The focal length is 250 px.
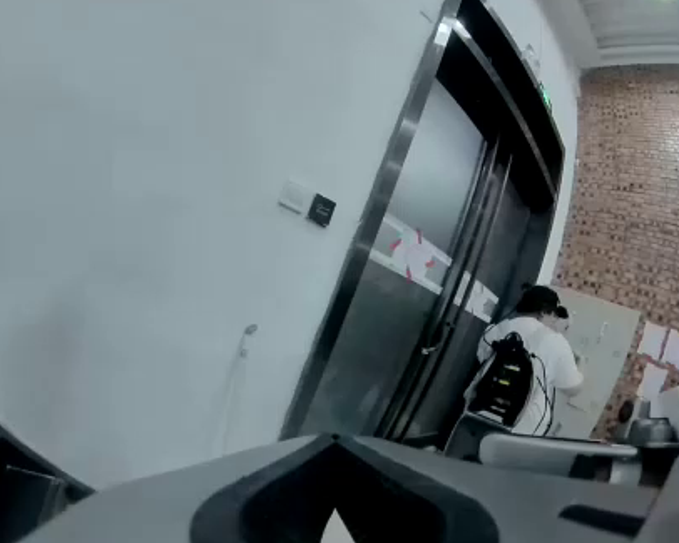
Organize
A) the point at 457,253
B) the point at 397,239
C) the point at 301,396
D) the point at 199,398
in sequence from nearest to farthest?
the point at 199,398 → the point at 301,396 → the point at 397,239 → the point at 457,253

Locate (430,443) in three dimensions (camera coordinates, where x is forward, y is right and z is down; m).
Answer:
(2.047, 0.932, 1.668)

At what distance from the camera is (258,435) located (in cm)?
85.8

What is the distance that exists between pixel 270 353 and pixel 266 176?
1.932ft

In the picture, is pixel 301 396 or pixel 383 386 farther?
pixel 383 386

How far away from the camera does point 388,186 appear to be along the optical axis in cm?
96.1

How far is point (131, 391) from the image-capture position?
0.58m

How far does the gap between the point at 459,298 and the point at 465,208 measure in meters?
0.63

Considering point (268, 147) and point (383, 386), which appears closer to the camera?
point (268, 147)

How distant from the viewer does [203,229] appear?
0.67m

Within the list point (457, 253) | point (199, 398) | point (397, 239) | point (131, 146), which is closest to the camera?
point (131, 146)

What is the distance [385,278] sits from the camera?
1.32m

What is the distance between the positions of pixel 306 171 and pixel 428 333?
1217 millimetres

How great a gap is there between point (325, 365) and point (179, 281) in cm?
60.9

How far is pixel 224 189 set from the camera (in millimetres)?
691

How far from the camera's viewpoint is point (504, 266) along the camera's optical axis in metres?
2.06

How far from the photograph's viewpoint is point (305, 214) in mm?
840

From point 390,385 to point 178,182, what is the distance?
155.7 cm

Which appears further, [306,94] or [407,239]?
[407,239]

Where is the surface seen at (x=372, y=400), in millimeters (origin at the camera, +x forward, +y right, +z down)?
(1456, 215, 812)

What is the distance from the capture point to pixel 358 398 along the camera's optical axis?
138.1 centimetres

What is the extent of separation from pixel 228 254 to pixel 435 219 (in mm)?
1191

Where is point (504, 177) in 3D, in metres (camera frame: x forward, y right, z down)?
(1.715, 1.218, -0.741)
